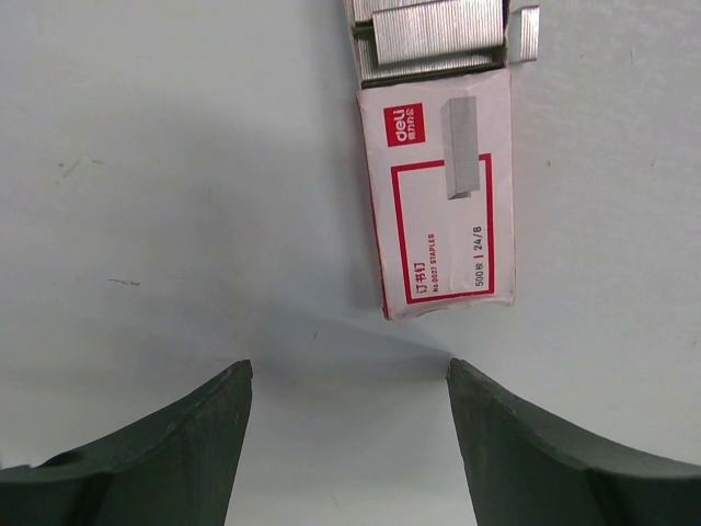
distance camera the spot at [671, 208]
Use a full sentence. Looking through the camera, the spot at [671, 208] is about 4.9 inches away.
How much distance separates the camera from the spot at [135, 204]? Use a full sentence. Along the camera's viewing axis, the spot at [135, 204] is 5.2 inches out.
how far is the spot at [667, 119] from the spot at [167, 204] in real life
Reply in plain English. Straight-line distance, the spot at [167, 204] to the spot at [667, 119]: 5.7 inches.
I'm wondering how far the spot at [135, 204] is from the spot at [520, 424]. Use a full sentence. The distance of the spot at [520, 424] from the spot at [135, 204] is about 4.8 inches.
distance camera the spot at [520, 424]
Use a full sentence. Along the camera's viewing axis, the spot at [520, 424] is 3.5 inches out.
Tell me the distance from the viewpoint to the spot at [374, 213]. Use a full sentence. The z-distance from the camera to the spot at [374, 213] is 4.7 inches.
